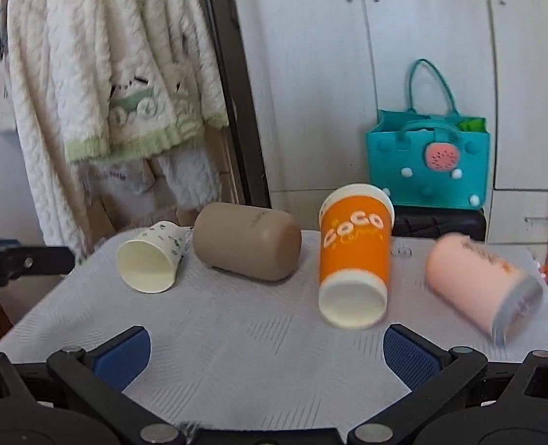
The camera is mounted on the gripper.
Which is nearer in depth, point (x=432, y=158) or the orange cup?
The orange cup
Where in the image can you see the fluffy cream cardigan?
(x=115, y=73)
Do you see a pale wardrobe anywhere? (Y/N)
Y
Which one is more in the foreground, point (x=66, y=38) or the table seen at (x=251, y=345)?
The table seen at (x=251, y=345)
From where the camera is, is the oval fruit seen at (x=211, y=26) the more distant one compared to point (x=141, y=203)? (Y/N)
I'd need a view that shows the oval fruit, and this one doesn't.
